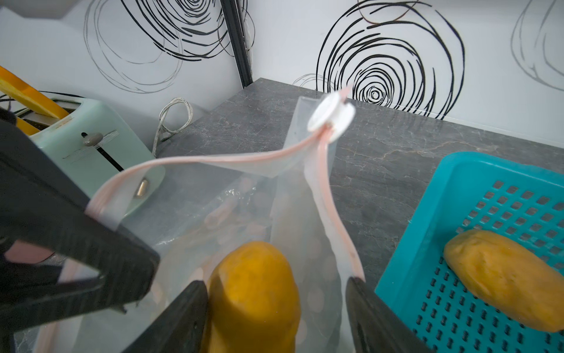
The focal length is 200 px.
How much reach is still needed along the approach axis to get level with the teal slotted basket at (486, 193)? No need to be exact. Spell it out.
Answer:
One hundred twenty-two millimetres
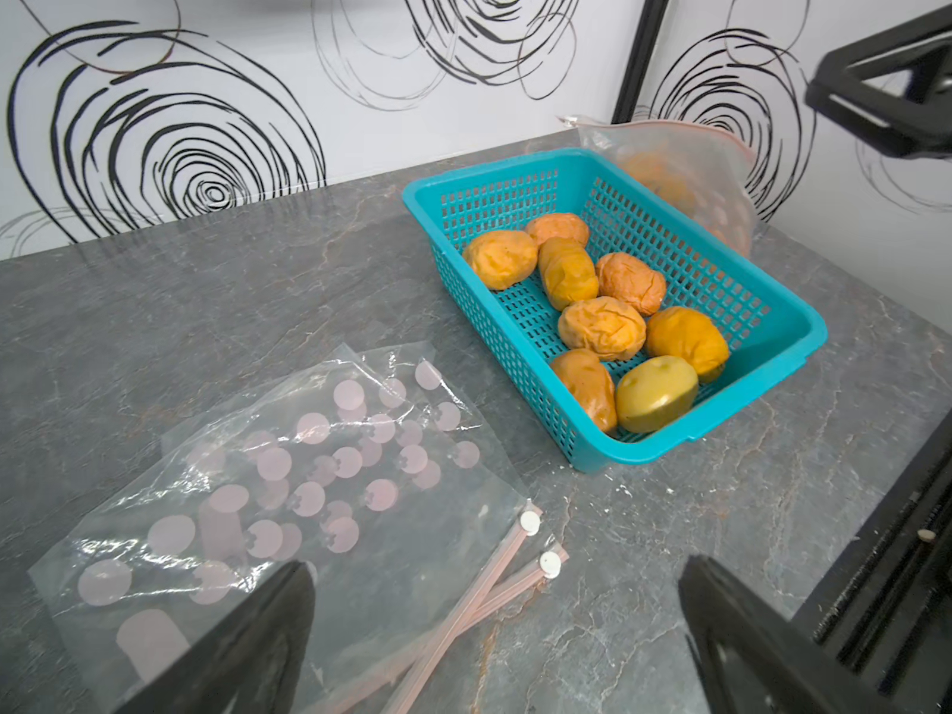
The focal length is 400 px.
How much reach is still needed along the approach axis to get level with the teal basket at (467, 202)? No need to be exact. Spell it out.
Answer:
Four hundred twenty-six millimetres
